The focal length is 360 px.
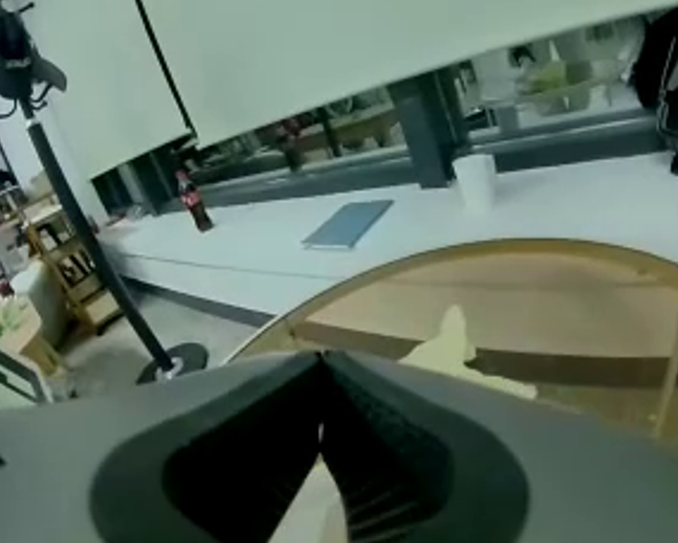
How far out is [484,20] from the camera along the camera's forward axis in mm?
532

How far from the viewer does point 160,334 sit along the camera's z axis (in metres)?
1.586

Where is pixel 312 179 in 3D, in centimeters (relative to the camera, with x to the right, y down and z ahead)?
(-8.8, -30.5, 117.8)

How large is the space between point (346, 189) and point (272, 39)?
1.646 feet

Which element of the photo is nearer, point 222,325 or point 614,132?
point 614,132

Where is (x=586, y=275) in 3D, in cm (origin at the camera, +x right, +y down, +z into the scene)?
(30.1, 1.7, 40.0)

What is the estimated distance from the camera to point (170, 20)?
932 mm

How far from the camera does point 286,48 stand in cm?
78.7

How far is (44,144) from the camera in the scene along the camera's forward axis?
858 millimetres

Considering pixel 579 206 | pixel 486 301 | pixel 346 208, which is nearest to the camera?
pixel 486 301

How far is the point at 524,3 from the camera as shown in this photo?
0.478 m

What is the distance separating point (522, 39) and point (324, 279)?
2.299 feet

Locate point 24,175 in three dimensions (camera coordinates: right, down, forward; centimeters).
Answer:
(-328.3, -82.5, 293.0)

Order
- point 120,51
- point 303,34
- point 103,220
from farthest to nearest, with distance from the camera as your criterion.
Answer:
point 103,220 → point 120,51 → point 303,34

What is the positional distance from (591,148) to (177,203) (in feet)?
6.195

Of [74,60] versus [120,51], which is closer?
[120,51]

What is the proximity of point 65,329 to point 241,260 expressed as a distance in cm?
158.0

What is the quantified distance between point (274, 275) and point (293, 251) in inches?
6.31

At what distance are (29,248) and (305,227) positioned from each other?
7.866 ft

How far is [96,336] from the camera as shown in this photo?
5.832 feet

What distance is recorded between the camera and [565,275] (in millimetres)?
420

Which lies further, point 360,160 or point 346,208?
point 360,160

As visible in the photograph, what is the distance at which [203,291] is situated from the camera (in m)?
1.485
